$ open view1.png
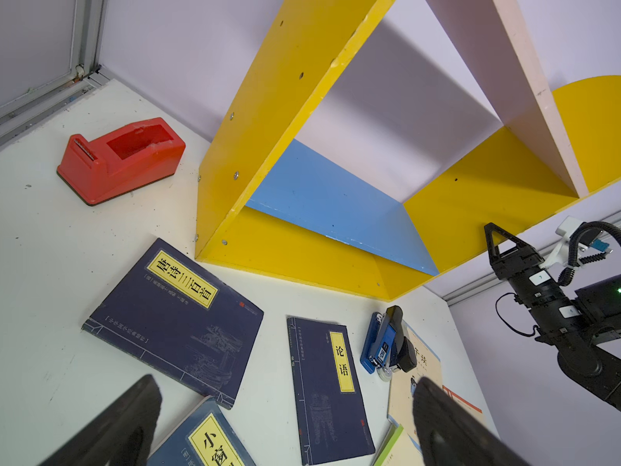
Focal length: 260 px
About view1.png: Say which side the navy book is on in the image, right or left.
Left.
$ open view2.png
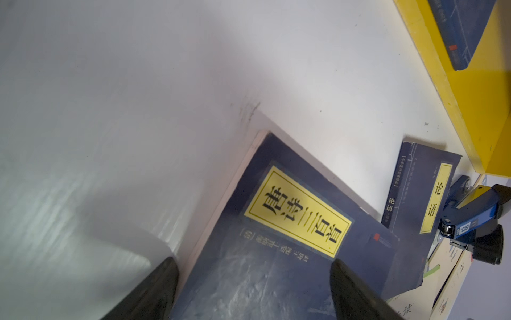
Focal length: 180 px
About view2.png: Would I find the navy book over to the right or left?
Right.
